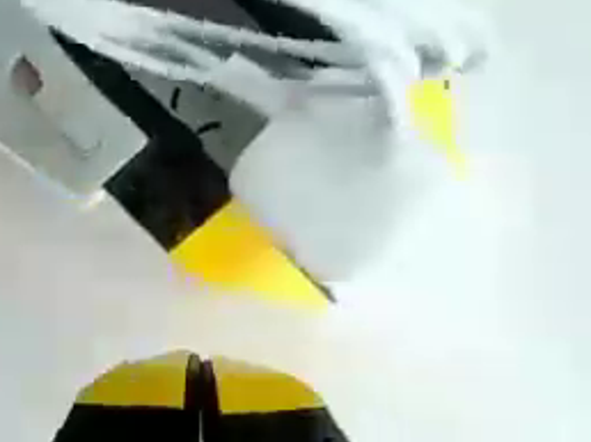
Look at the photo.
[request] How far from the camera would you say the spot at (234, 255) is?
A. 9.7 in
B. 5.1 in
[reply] B. 5.1 in
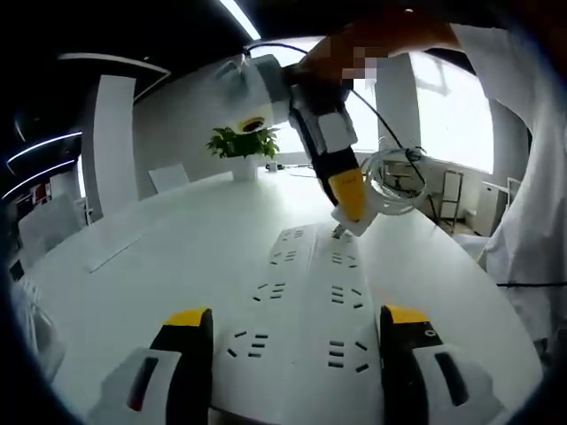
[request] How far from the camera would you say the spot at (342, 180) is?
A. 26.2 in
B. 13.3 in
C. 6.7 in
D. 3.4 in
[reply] C. 6.7 in
